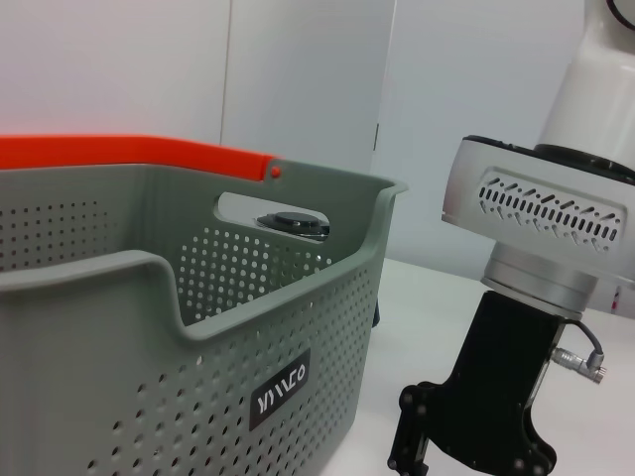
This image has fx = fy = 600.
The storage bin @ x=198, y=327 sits 23 centimeters from the camera.
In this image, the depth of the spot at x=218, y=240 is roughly 53 centimeters.
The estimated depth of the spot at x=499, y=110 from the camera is 90 centimeters.
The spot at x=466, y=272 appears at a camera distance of 96 centimeters.
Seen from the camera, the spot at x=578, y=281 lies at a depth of 29 centimeters.
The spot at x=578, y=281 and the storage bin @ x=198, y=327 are 18 centimeters apart.
